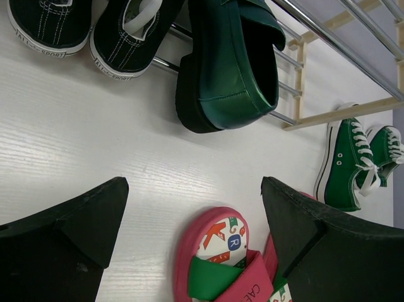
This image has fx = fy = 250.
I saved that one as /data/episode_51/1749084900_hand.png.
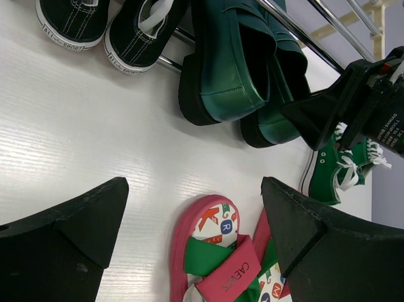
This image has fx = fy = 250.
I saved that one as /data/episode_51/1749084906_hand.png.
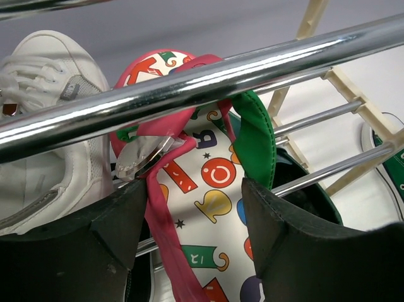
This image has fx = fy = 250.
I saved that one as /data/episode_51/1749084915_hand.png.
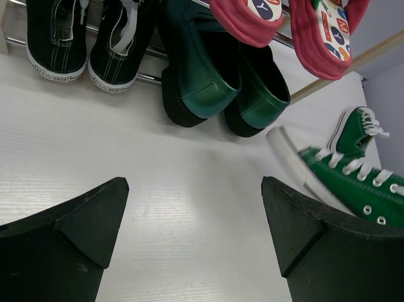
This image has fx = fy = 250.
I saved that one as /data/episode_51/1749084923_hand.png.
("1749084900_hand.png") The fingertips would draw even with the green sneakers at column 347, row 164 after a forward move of 20.1 cm.
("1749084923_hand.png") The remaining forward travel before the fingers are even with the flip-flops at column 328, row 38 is 20.4 cm.
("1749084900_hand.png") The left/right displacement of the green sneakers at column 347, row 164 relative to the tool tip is 28.4 cm right.
